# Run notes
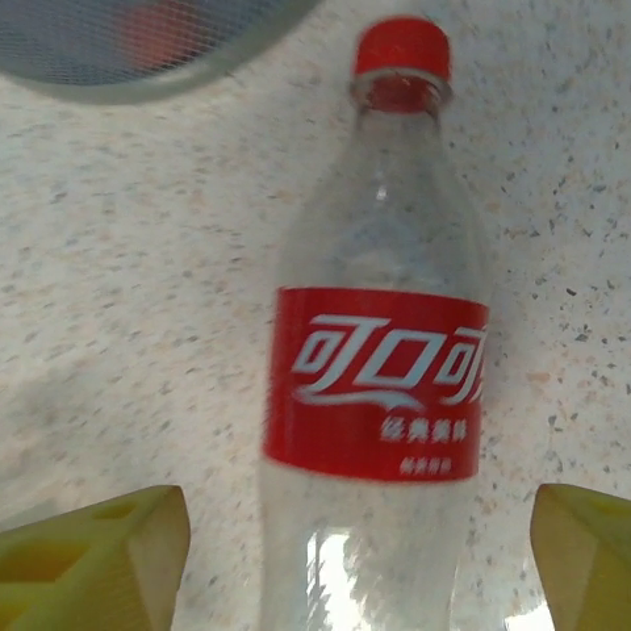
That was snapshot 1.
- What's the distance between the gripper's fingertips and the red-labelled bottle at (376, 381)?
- 3.5 cm
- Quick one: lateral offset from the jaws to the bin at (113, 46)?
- left: 8.7 cm
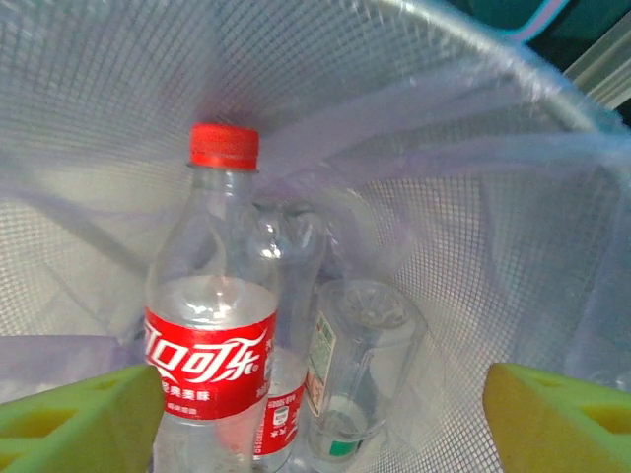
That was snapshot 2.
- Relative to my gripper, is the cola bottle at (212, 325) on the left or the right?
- left
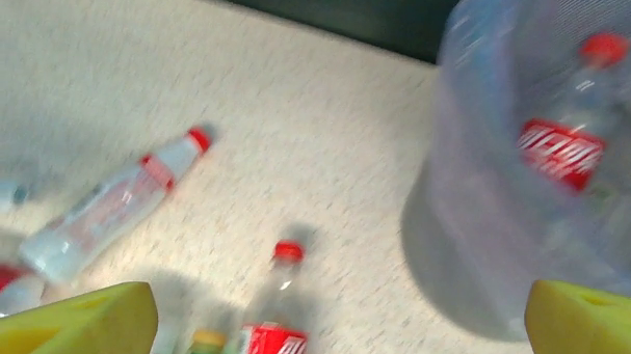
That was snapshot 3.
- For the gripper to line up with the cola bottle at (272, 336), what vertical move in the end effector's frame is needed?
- down: 22.3 cm
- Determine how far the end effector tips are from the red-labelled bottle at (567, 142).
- 28.1 cm
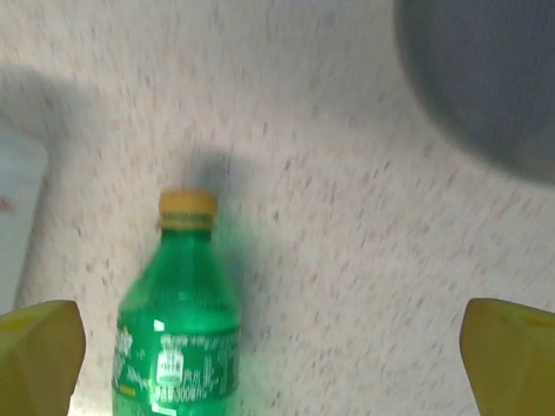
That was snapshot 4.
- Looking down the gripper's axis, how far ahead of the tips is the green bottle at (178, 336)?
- 7.6 cm
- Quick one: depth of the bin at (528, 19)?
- 16.7 cm
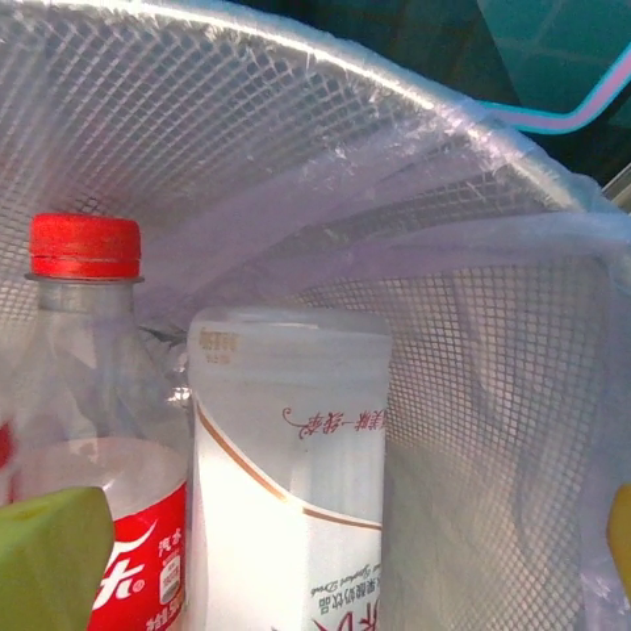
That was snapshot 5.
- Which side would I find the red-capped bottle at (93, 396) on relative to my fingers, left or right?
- left
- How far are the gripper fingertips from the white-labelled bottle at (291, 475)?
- 6.0 cm
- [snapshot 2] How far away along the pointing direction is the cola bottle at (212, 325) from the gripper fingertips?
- 6.3 cm
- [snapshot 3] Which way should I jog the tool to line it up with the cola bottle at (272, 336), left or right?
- left
